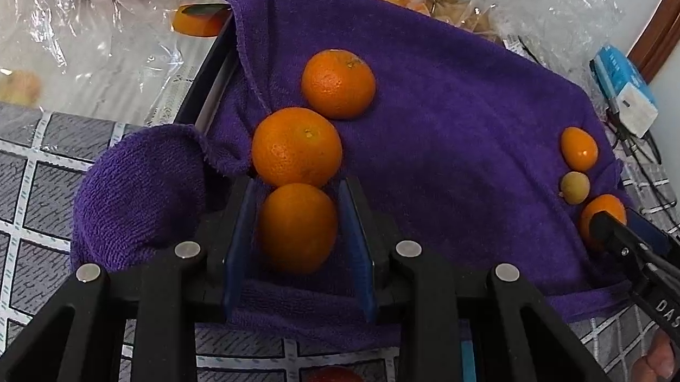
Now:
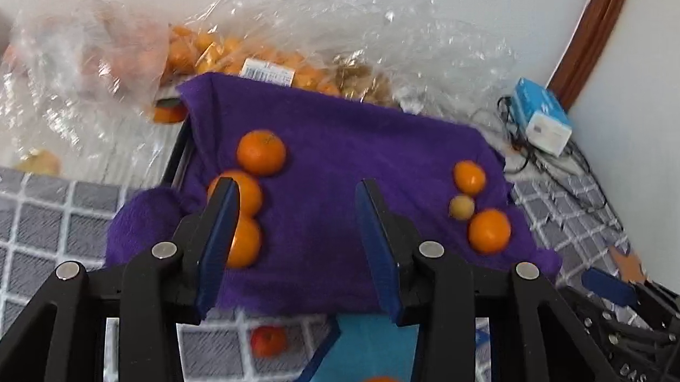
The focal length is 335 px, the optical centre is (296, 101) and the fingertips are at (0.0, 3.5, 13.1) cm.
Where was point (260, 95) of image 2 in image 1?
[335, 3]
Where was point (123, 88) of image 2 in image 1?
out of view
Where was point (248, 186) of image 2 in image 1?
[322, 132]
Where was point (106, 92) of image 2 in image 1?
out of view
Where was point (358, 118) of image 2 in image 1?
[459, 53]
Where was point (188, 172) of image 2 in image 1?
[223, 105]
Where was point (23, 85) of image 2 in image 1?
out of view
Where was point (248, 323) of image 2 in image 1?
[302, 361]
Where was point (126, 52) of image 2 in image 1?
out of view
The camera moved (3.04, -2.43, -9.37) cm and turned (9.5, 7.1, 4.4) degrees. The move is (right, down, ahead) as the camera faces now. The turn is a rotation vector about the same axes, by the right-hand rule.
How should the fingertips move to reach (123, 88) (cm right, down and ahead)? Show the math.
Match in image 1: out of view, so can't triangulate
Estimated depth ~ 26.9 cm
Right of the camera ~ -15.4 cm
Down from the camera ~ -1.2 cm
Offset = (right, down, depth) - fingertips = (-15.4, -1.2, 26.9) - (0.0, 3.5, 13.1) = (-15.4, -4.7, 13.8) cm
Between the fingers? no
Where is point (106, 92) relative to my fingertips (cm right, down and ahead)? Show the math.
Match in image 1: out of view, so can't triangulate
Estimated depth ~ 26.1 cm
Right of the camera ~ -16.8 cm
Down from the camera ~ -0.8 cm
Offset = (right, down, depth) - fingertips = (-16.8, -0.8, 26.1) - (0.0, 3.5, 13.1) = (-16.8, -4.3, 13.0) cm
Between the fingers? no
